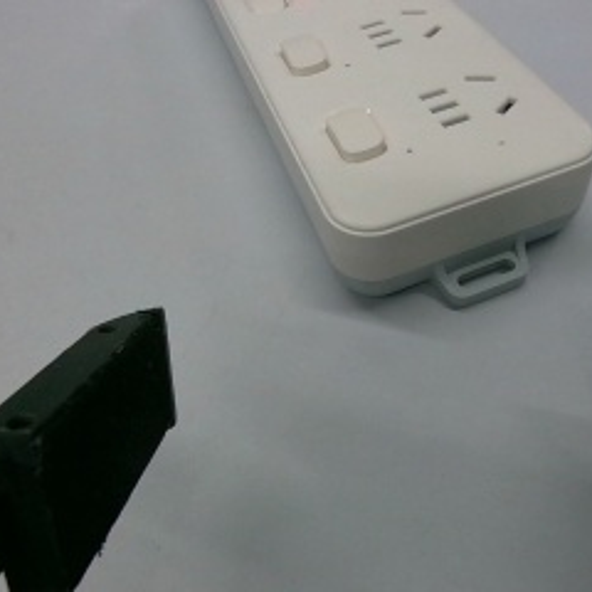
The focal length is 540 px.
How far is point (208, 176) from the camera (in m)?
0.17
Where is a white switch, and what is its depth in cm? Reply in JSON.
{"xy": [353, 129], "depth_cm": 13.4}
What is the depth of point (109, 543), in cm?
11.1
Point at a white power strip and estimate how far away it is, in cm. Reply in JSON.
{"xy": [437, 151], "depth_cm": 13.0}
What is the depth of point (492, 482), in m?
0.11
